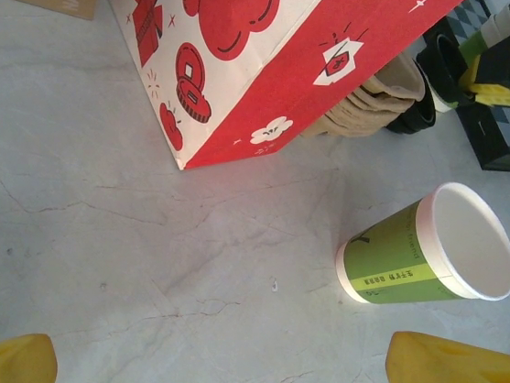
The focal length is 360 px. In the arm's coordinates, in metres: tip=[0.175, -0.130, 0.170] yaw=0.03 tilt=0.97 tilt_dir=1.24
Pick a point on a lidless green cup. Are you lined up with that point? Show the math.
Lidless green cup: at (440, 249)
Spot straight below the gripper: (103, 369)
Error right in the image ~ 0.185 m
Error up in the image ~ 0.069 m
Image right, in the arm's axes = (cos(yaw), sin(yaw)) = (cos(0.03), sin(0.03)) = (1.000, 0.030)
Image up, in the arm's axes = (-sin(yaw), cos(yaw)) = (-0.030, 1.000)
Move = error right * image right + error up * image up = 0.185 * (1.000, 0.030) + 0.069 * (-0.030, 1.000) = (0.183, 0.075) m
Target = tip + move = (0.175, -0.130) + (0.183, 0.075) = (0.358, -0.055) m
Distance to move = sqrt(0.183**2 + 0.075**2) = 0.198 m
Lined up (within 0.02 m)? 0.198 >= 0.02, so no
